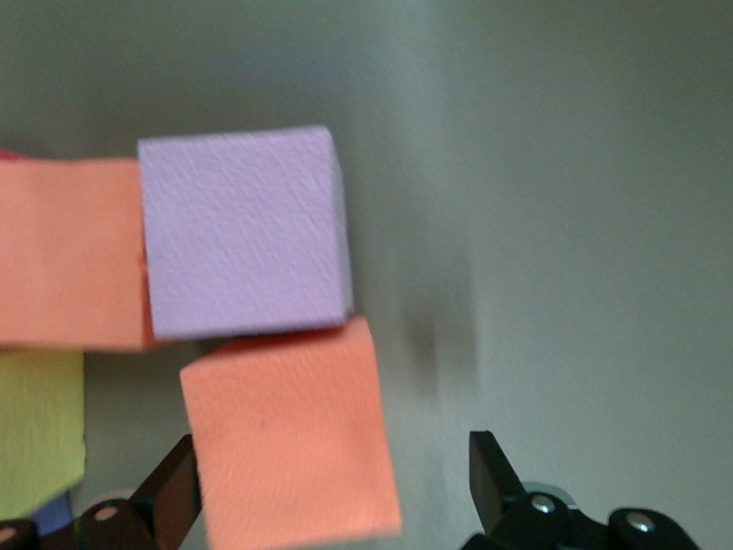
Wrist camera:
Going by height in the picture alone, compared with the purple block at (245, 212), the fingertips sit lower.
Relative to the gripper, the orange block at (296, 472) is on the left.
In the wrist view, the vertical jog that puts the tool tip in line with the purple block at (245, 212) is 0.082 metres up.
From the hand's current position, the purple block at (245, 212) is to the left.
